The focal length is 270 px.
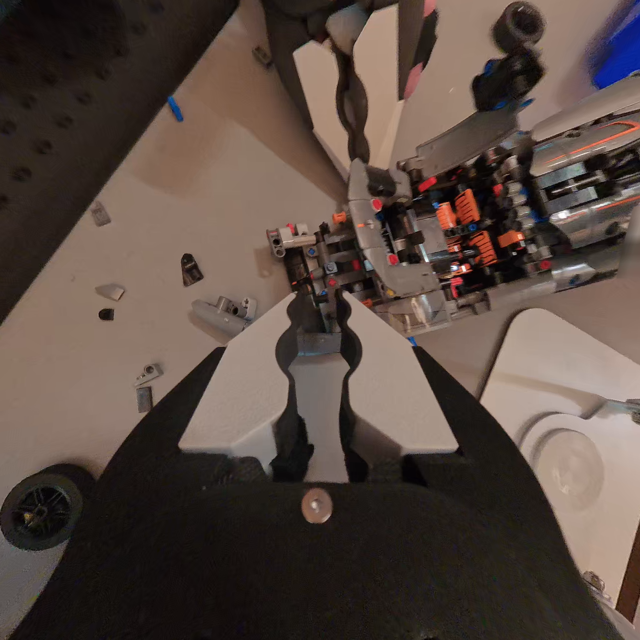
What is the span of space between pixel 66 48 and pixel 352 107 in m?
0.197

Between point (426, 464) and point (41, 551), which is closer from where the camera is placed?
point (426, 464)

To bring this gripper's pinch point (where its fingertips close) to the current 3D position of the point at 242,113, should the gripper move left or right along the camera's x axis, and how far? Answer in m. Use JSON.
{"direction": "left", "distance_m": 0.062}

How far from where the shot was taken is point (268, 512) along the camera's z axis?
0.158ft

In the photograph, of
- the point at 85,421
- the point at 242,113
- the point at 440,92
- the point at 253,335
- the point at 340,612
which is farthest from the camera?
the point at 440,92

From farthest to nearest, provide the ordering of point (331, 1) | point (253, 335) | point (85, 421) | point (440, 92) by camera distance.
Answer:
point (440, 92) > point (85, 421) > point (331, 1) > point (253, 335)

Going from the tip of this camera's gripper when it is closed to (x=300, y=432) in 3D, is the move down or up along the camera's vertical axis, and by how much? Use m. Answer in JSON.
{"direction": "down", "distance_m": 0.096}

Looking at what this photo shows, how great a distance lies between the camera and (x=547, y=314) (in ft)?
0.757

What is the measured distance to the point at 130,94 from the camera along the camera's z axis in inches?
7.30

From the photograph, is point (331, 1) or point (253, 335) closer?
point (253, 335)

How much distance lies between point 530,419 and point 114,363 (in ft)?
1.038

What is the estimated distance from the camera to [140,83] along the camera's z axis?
18.8 cm

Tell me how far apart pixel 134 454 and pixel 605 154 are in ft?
0.874

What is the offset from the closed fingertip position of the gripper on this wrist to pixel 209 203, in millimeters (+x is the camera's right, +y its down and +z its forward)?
(-84, -73, 50)

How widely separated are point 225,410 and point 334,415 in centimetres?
14.1

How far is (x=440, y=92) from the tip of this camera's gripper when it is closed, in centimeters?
23.7

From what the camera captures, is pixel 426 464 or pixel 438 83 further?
pixel 438 83

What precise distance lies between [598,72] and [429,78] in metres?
0.180

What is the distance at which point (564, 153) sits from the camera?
0.166 meters

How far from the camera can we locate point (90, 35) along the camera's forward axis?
7.09 inches

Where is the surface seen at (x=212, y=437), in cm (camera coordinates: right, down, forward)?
(-2.6, 2.8, 6.5)

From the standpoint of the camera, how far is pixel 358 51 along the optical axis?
157 millimetres

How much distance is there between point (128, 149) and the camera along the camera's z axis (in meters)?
0.196

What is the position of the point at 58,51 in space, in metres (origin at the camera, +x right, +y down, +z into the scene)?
(-0.171, -0.176, 0.176)

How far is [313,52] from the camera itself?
16.3cm

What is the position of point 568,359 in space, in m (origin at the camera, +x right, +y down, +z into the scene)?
(0.212, 0.034, 0.229)

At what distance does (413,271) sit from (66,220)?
228mm
